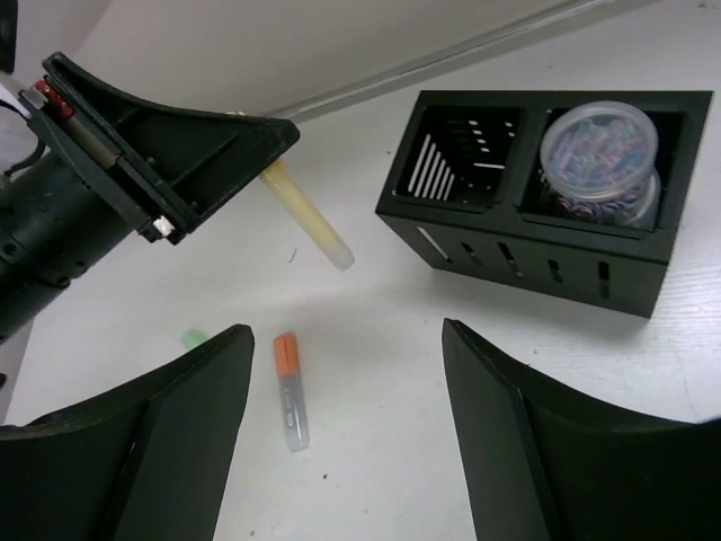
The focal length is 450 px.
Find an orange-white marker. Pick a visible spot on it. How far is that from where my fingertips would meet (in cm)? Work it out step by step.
Where the fingertips would meet: at (347, 331), depth ≈ 14.9 cm
Orange-white marker: at (284, 344), depth ≈ 47.8 cm
Ahead = object depth - fingertip depth = 47.8 - 14.9 = 32.9 cm
Right of the fingertips ≈ -7.9 cm
Down from the fingertips ≈ 5.6 cm
Distance = √(ahead² + right² + down²) = √(32.9² + (-7.9)² + 5.6²) = 34.3 cm
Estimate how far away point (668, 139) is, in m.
0.26
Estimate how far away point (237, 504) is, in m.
0.46
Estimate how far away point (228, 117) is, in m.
0.24
